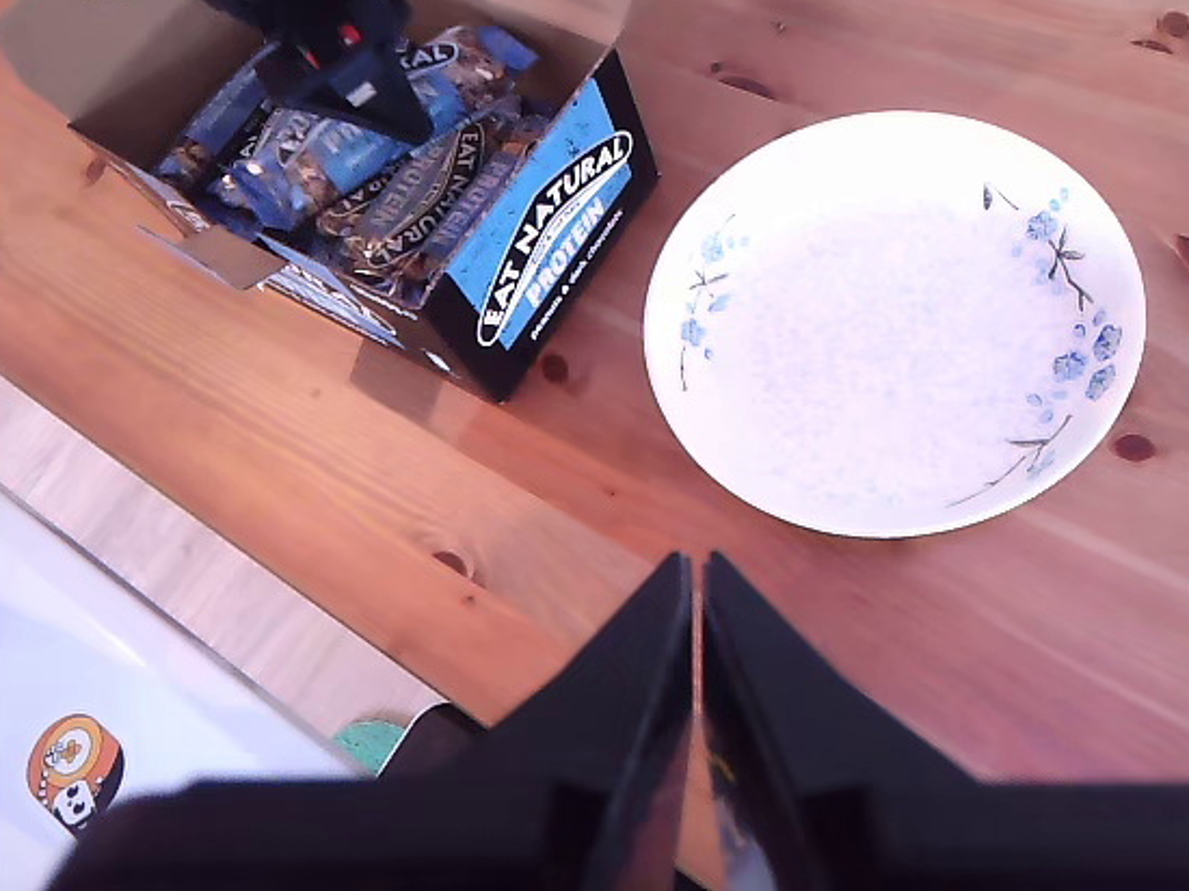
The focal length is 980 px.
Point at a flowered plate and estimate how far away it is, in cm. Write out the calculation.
Location: (893, 334)
Endpoints: (645, 324), (1144, 324)
Size in pixels = 1144 − 645 = 499 px
True size ≈ 19.1 cm
Depth = focal length × true size / size in pixels = 980 × 19.1 / 499 = 37.5 cm
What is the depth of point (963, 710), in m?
0.350
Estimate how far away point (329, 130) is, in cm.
48.8
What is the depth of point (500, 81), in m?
0.459
